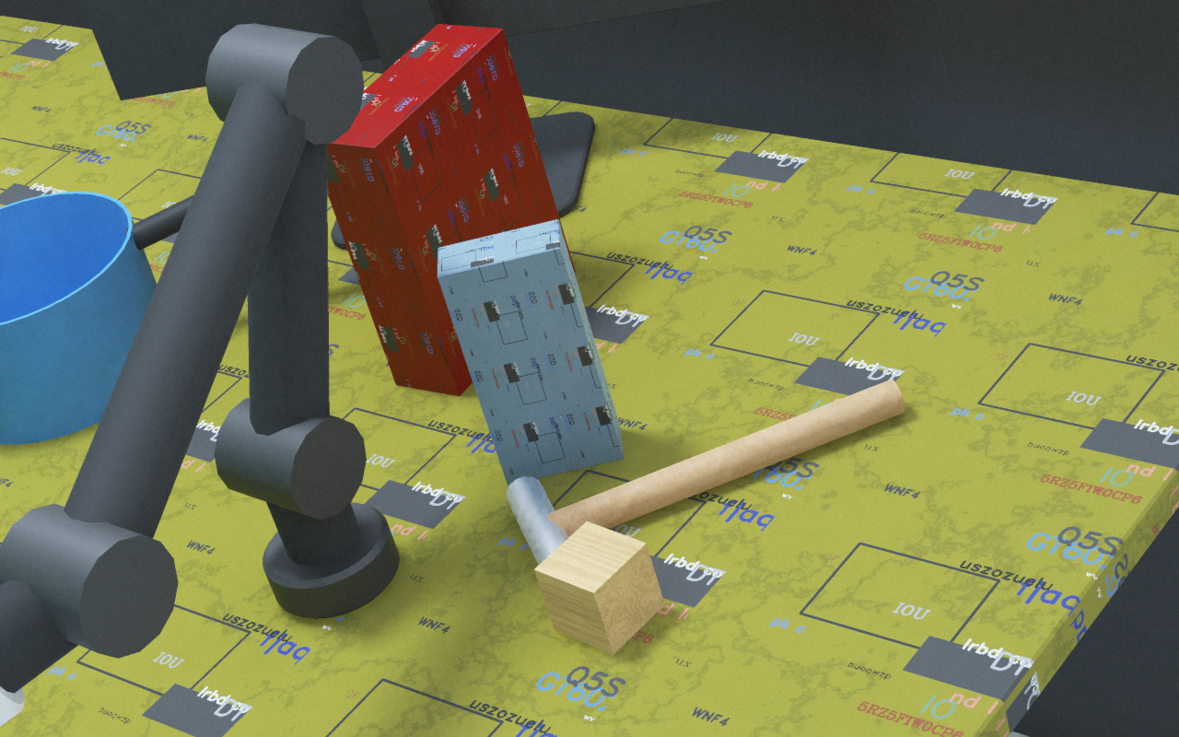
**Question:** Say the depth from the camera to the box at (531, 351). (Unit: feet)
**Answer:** About 5.7 feet.

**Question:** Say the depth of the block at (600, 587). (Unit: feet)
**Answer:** About 5.2 feet.

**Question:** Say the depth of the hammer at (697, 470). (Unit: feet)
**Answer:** About 5.6 feet.

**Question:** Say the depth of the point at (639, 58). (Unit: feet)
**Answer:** About 7.5 feet.

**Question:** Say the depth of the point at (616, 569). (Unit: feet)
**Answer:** About 5.3 feet.

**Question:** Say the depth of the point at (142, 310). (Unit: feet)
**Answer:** About 6.6 feet.

